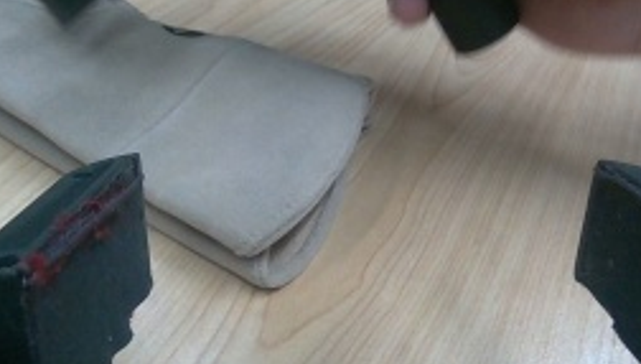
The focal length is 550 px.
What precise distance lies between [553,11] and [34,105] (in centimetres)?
16.9

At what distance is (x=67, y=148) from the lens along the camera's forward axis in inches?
7.02

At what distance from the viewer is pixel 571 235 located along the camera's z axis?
0.589 feet

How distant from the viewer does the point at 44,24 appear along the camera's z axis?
7.81 inches

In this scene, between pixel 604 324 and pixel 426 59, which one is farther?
pixel 426 59

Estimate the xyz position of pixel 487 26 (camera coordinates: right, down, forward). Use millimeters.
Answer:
(53, -49, 174)

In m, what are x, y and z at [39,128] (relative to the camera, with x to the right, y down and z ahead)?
(-0.093, -0.018, 0.181)

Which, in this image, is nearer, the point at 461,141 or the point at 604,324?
the point at 604,324

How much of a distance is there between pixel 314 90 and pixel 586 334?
0.110 m

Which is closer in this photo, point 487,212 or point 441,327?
point 441,327

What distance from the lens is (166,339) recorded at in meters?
0.142

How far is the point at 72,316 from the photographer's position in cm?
7.3

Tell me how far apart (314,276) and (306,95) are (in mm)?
62

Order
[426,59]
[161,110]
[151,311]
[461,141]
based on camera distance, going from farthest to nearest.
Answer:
[426,59]
[461,141]
[161,110]
[151,311]

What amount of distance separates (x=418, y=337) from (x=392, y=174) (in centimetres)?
6.5

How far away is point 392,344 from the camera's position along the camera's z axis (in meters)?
0.146

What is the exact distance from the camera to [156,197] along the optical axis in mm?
163

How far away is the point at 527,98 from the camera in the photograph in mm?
237

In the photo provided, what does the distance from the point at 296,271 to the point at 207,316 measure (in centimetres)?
2.9

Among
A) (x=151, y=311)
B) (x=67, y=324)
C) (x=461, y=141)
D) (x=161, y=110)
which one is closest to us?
(x=67, y=324)

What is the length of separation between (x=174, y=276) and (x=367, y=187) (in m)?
0.071

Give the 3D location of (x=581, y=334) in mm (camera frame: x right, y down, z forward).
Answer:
(71, 42, 152)

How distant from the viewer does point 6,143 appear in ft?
0.637
